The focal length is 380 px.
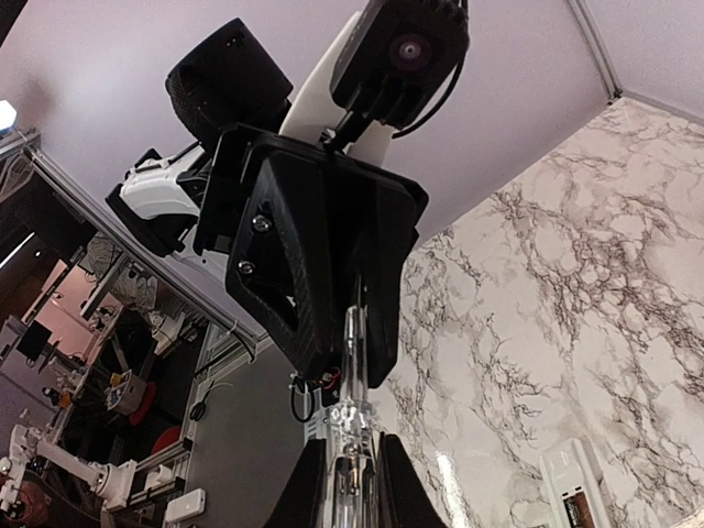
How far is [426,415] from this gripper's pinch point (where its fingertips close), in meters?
0.412

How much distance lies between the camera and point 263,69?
0.634ft

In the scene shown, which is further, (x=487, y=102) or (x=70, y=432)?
(x=70, y=432)

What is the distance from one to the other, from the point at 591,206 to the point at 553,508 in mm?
424

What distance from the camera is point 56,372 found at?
234.1 cm

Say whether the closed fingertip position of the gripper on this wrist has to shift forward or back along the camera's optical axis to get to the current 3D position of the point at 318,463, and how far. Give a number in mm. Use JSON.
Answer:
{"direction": "back", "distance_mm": 17}

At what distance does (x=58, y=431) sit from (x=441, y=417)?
2.797 metres

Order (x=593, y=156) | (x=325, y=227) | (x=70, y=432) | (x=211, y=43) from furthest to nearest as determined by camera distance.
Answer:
(x=70, y=432) > (x=593, y=156) > (x=211, y=43) > (x=325, y=227)

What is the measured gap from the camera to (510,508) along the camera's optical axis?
305mm

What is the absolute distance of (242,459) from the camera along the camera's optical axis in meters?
0.638

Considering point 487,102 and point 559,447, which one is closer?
point 559,447

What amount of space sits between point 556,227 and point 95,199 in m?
0.871

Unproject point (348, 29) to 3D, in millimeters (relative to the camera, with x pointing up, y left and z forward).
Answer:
(90, -2, 129)

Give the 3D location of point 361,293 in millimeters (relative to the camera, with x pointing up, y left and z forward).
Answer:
(-11, -6, 126)

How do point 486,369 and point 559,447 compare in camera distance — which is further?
point 486,369

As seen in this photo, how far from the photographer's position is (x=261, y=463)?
60.0cm

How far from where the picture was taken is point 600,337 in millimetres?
362

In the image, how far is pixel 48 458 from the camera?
708 millimetres

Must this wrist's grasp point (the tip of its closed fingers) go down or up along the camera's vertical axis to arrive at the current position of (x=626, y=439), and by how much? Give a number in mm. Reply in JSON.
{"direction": "down", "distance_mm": 122}

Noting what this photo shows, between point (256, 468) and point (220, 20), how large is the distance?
78.6 centimetres

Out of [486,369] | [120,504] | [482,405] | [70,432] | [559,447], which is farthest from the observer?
[70,432]

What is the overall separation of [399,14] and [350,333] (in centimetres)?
10.4

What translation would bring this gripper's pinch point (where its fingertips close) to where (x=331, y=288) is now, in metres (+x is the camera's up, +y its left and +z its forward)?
(0.043, 0.006, 0.019)

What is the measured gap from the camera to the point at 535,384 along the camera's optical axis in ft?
1.268

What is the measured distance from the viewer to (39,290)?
327.8 centimetres

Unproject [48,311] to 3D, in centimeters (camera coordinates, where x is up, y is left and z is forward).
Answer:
(-49.5, 287.6, 291.7)

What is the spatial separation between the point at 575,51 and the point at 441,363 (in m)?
0.674
